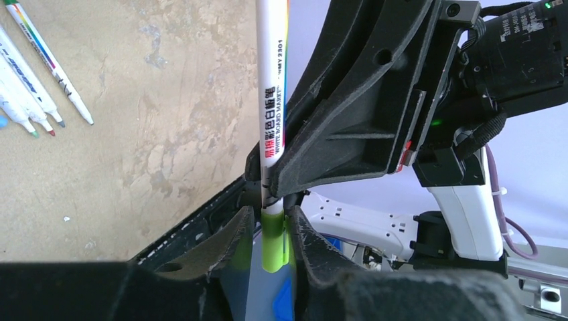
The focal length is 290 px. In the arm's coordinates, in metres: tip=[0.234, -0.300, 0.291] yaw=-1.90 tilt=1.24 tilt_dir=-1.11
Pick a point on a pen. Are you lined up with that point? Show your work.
Pen: pixel (50, 60)
Where the gripper would land if it went straight down: (13, 173)
Error right in the image ≈ 0.030 m
Error up in the image ≈ 0.110 m
Image right, in the arm's axes = (cos(yaw), sin(yaw)) = (cos(-1.90), sin(-1.90)) = (-0.323, -0.946)
Image up, in the arm's axes = (-sin(yaw), cos(yaw)) = (0.946, -0.323)
Move = error right · image right + error up · image up = 0.030 · (-0.323, -0.946) + 0.110 · (0.946, -0.323) = (0.094, -0.064) m
New position = tip + move = (0.234, -0.300) + (0.094, -0.064) = (0.328, -0.364) m
Length of the move = √(0.094² + (-0.064)²) = 0.114 m
Lined up (within 0.02 m)? 0.114 ≥ 0.02, so no
